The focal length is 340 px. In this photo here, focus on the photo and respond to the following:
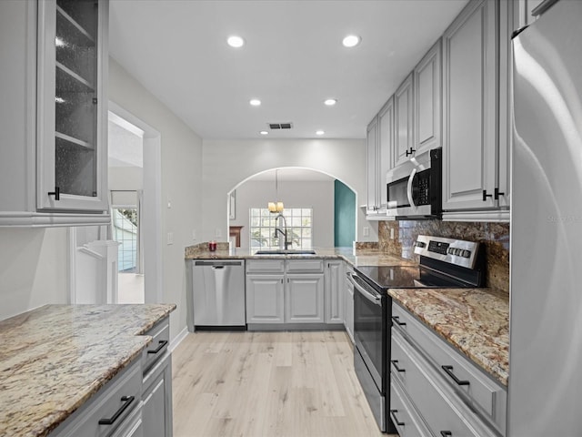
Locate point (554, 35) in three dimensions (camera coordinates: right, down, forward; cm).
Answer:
(48, -34, 62)

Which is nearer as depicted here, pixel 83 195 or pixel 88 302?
pixel 83 195

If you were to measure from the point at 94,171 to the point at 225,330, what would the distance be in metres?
2.88

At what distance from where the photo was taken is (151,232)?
3.05 meters

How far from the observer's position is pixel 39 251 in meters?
1.64

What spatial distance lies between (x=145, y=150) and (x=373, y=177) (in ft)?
7.41

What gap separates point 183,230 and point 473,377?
10.5ft

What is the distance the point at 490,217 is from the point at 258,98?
215 centimetres

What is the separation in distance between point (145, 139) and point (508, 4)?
9.06 ft

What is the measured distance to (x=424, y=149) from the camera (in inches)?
86.2

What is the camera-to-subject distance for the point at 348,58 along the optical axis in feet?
7.23

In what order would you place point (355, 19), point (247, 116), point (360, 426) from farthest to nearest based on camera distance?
point (247, 116) → point (360, 426) → point (355, 19)

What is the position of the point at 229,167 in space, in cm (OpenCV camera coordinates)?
(-81, -68, 445)

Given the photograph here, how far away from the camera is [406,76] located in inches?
97.0

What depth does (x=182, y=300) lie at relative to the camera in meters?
3.67

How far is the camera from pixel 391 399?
1.92 metres

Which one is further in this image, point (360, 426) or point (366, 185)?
point (366, 185)

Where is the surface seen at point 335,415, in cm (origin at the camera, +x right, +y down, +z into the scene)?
(29, 131, 224)

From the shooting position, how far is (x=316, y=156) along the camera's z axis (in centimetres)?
443

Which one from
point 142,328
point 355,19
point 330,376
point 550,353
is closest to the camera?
point 550,353

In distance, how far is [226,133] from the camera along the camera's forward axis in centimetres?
413

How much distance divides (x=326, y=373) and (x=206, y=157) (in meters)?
3.01

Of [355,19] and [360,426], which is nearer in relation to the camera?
[355,19]
